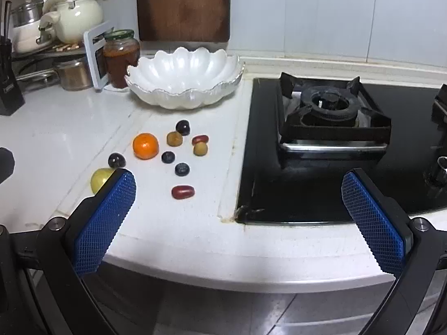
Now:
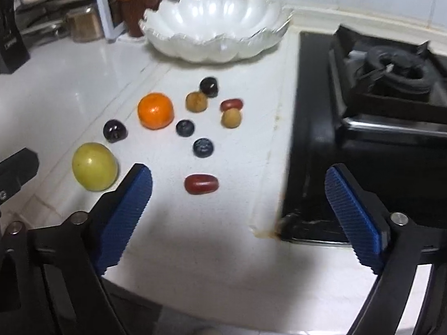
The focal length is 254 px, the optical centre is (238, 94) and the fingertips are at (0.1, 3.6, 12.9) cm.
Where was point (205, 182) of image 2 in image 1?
[185, 190]
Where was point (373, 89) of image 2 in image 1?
[304, 120]
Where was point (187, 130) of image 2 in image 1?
[169, 158]
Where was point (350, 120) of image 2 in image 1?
[288, 144]
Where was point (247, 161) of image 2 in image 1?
[213, 176]
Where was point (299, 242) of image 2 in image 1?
[250, 223]
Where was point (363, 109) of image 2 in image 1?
[296, 136]
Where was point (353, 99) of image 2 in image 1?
[287, 130]
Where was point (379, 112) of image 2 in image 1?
[310, 137]
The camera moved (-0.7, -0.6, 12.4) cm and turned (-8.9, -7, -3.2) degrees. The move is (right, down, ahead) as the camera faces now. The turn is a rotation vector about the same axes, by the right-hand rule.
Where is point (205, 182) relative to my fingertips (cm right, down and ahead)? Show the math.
Match in image 1: (185, 190)
Lens distortion: too large to triangulate
Depth by eye ~ 21.9 cm
Right of the camera ~ -3.0 cm
Down from the camera ~ 8.0 cm
From the fingertips = (right, down, depth) - fingertips = (-3.0, 8.0, 21.9) - (0.1, 3.6, 12.9) = (-3.1, 4.4, 9.0) cm
Between the fingers? no
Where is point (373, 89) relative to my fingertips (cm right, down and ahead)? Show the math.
Match in image 1: (304, 120)
Lens distortion: too large to triangulate
Depth by eye ~ 29.0 cm
Right of the camera ~ 17.1 cm
Down from the camera ~ -0.7 cm
From the fingertips = (right, down, depth) - fingertips = (17.1, -0.7, 29.0) - (0.1, 3.6, 12.9) = (17.0, -4.3, 16.1) cm
Between the fingers? no
